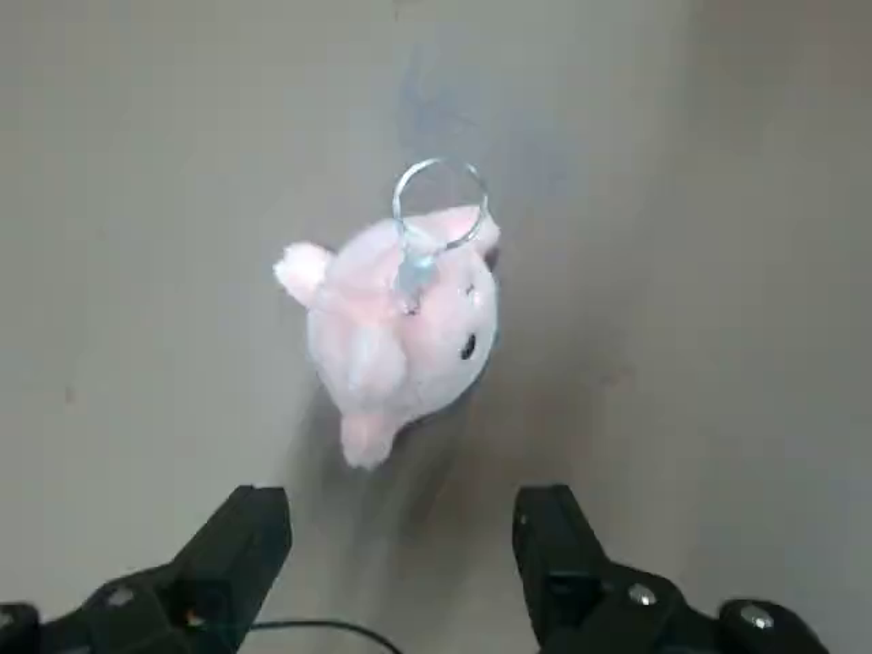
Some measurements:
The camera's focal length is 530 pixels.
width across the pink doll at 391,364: 0.071 m
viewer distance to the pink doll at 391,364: 0.171 m
